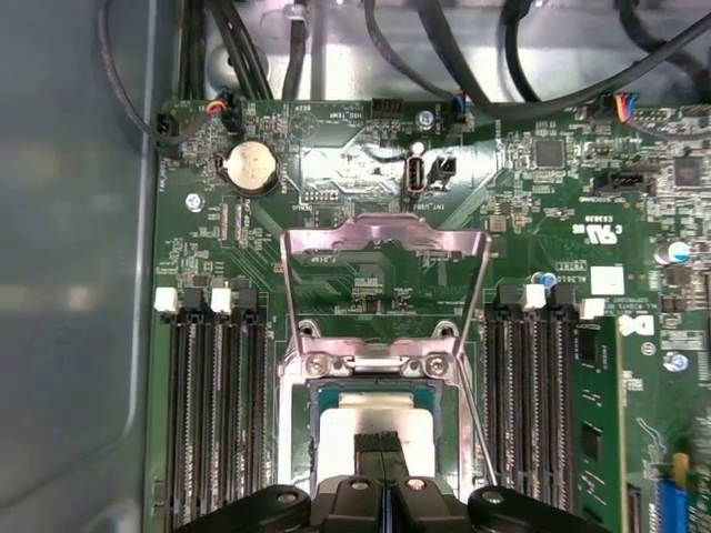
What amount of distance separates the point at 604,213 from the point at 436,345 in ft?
0.29

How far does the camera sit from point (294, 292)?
0.582ft

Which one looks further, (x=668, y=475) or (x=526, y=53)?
(x=526, y=53)

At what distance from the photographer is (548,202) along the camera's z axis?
181 millimetres

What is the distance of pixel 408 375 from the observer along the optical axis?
170mm

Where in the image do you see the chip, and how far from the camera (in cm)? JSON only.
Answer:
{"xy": [350, 412], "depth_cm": 16.6}

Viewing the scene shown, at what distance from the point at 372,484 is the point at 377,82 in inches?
6.52

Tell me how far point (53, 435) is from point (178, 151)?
0.11 metres

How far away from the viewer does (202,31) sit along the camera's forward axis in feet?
0.67

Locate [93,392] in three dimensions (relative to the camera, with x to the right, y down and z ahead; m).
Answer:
(-0.085, 0.040, 0.143)

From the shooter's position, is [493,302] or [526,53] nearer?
[493,302]

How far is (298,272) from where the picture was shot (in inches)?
7.02

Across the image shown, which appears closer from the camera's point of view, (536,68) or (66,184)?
(66,184)

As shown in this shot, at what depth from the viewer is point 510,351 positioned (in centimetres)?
17.3

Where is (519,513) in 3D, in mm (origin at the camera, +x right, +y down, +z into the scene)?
(36, 53, 94)

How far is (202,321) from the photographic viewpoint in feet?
0.55

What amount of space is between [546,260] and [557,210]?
0.02 m

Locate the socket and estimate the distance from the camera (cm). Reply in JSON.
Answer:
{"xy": [296, 383], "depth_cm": 17.2}

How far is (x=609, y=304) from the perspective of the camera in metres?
0.18
